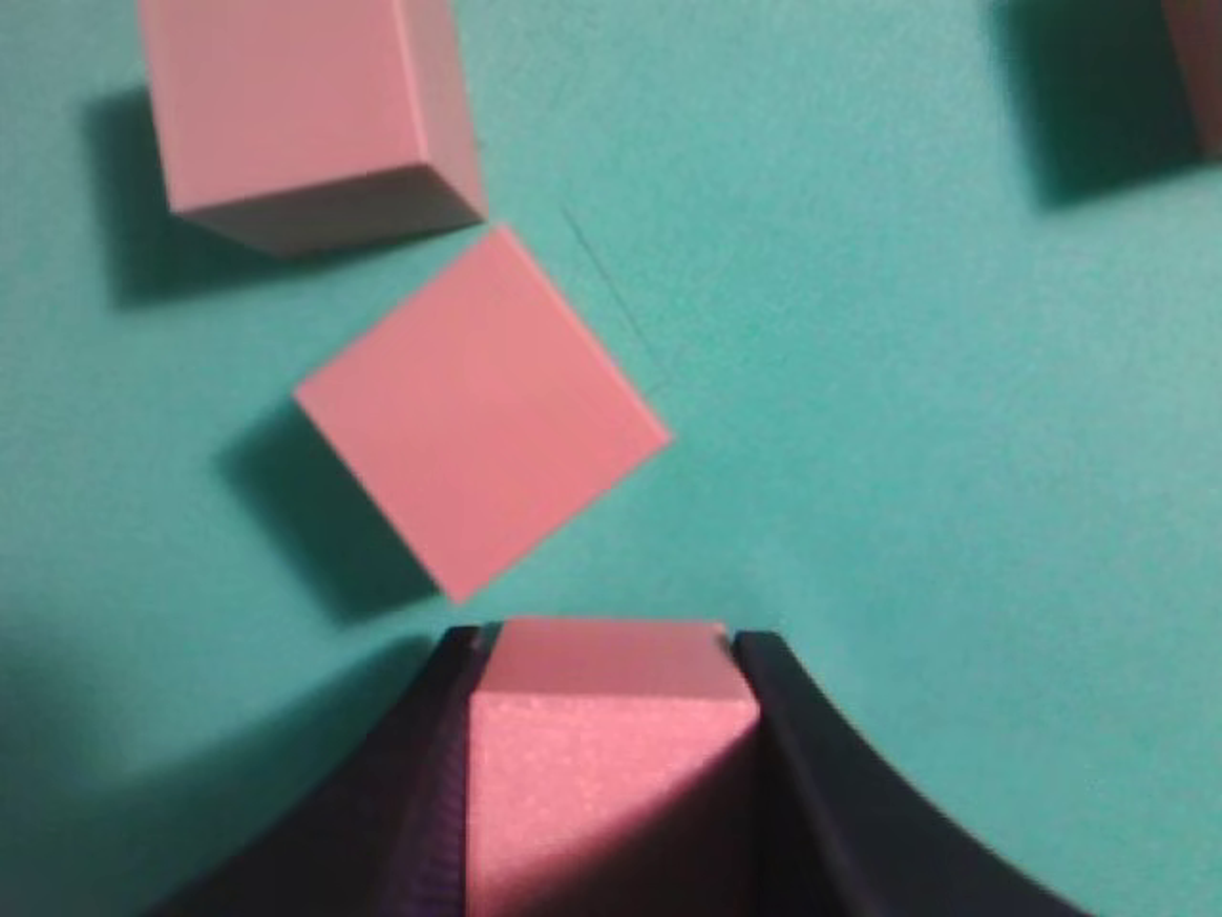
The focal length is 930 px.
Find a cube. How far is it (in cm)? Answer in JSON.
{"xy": [316, 132], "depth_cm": 10.2}
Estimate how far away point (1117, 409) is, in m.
0.13
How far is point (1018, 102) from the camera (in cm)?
12.5
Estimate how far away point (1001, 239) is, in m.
0.13
